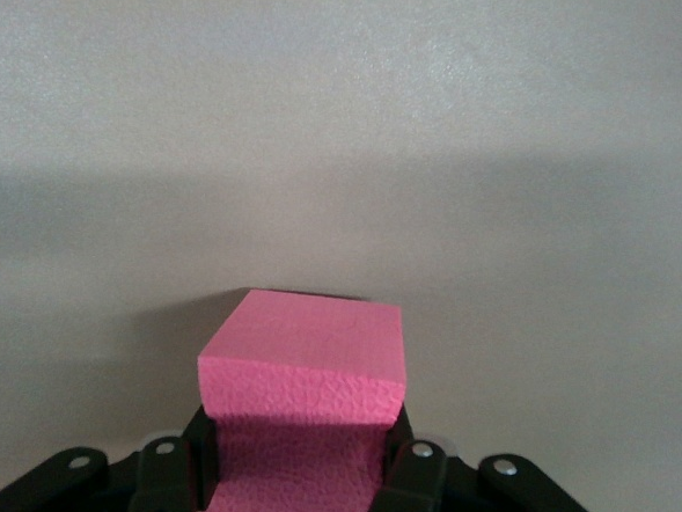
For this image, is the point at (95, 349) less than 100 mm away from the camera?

no

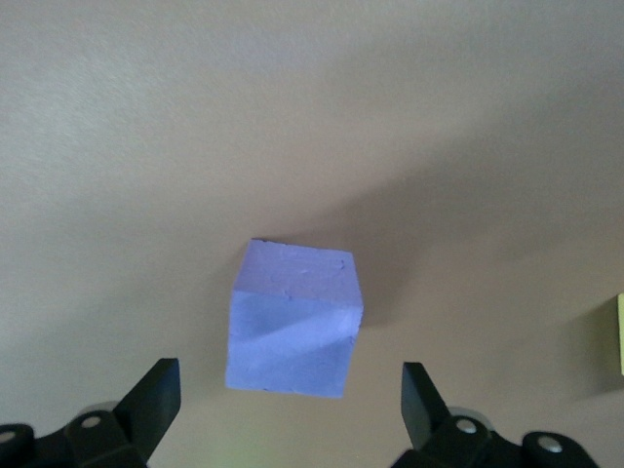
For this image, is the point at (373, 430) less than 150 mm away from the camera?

no

